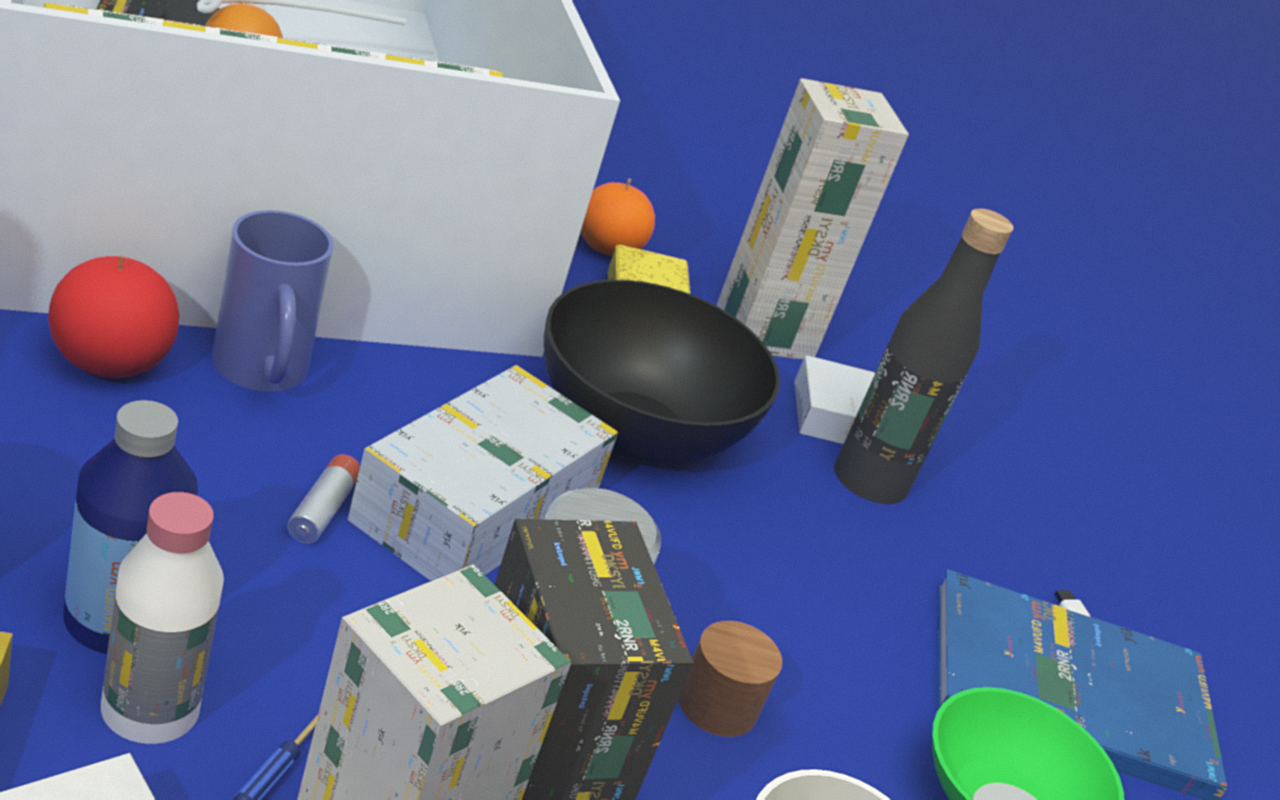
<question>How much distance separates the camera from the screwdriver near (274, 768) (mm)?</question>
<answer>Looks like 840 mm.</answer>
<question>What is the depth value of the surface at (1132, 158) (mm)?</question>
<answer>1921 mm, roughly.</answer>
<question>Along the viewing direction, how far away is the box near (606, 647) (mm)?</question>
<answer>About 749 mm from the camera.</answer>
<question>How far do you reckon the mug near (271, 299) is from the screwdriver near (274, 768) (mm)?</question>
<answer>Around 344 mm.</answer>
<question>How much is the distance from the box near (606, 647) to the surface at (405, 539) (mm)?</question>
<answer>Looks like 285 mm.</answer>
<question>Say the depth of the mug near (271, 299). In mm, please.</question>
<answer>Roughly 1062 mm.</answer>
<question>How much distance separates the camera from the book near (1086, 680) (mm)?</question>
<answer>About 1080 mm from the camera.</answer>
<question>Camera-to-surface at (240, 207) range (mm)?</question>
<answer>It's roughly 1093 mm from the lens.</answer>
